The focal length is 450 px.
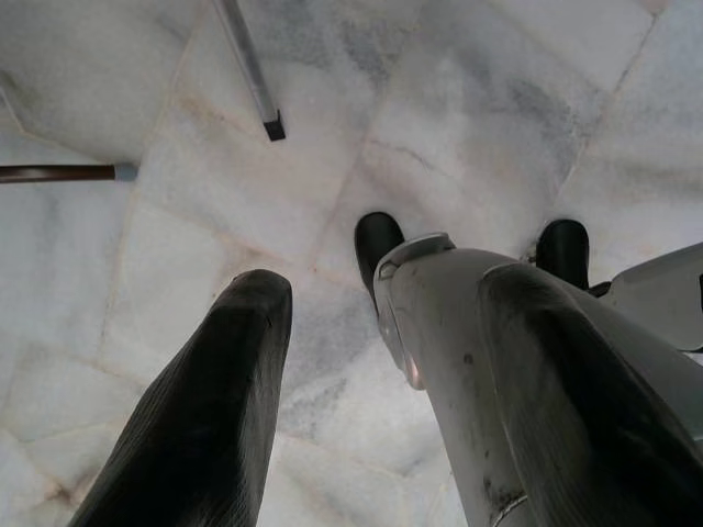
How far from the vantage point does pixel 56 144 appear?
0.614 meters

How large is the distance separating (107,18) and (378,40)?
14.32 inches

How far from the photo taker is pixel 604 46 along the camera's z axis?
0.602 meters

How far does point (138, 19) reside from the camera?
1.935 feet

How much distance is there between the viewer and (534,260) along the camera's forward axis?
0.638 m

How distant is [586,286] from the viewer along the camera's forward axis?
628 millimetres

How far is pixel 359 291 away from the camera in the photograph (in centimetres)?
64.1

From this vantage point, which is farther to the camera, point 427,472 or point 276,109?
point 427,472

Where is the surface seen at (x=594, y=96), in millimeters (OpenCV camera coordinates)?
(326, -230, 610)

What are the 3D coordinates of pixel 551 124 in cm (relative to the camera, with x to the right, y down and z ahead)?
(26.8, -19.2, 61.3)

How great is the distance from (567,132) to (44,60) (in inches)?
28.37

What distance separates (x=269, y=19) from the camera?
1.941 ft

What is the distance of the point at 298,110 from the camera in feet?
1.994

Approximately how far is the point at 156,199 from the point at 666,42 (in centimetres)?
73.2

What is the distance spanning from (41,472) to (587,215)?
2.975 feet

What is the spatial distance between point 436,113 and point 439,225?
154 millimetres

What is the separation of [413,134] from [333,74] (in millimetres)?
136

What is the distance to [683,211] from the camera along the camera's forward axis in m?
0.632

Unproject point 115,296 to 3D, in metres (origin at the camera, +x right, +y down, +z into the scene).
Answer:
(-0.352, 0.049, 0.645)
